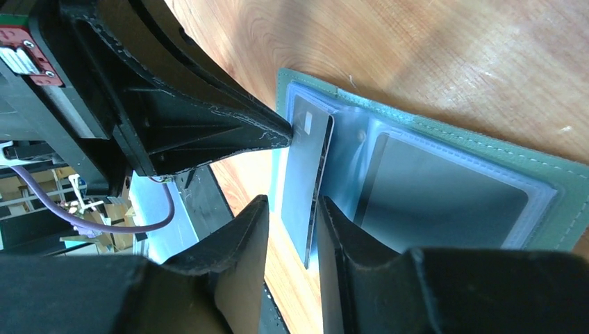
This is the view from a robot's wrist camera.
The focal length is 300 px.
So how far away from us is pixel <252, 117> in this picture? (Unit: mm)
153 millimetres.
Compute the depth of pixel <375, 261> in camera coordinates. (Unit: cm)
Roughly 6.9 centimetres.
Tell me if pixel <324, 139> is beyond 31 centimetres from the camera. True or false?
False.
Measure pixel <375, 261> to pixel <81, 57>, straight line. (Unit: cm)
Somewhere around 10.8 centimetres.
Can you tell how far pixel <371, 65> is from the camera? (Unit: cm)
I'd say 13.7 centimetres.
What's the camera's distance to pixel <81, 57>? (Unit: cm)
9.6 centimetres.
